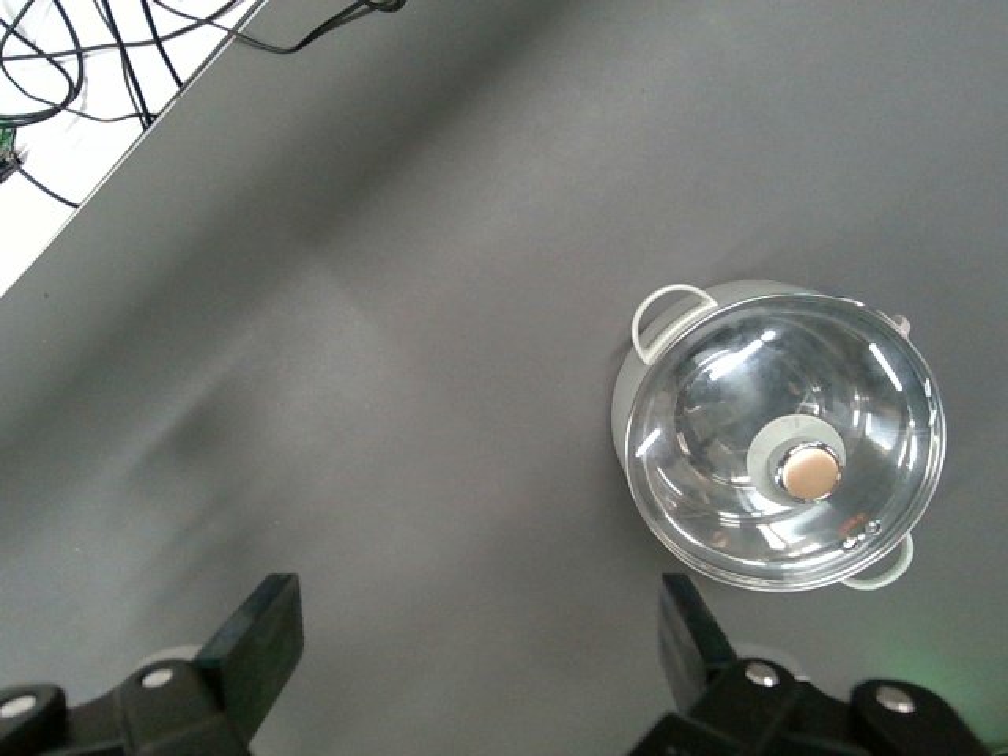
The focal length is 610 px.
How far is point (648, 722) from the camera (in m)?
0.674
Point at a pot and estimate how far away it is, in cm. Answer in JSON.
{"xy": [785, 455], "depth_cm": 41.9}
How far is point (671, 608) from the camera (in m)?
0.135
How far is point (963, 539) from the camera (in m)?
0.603
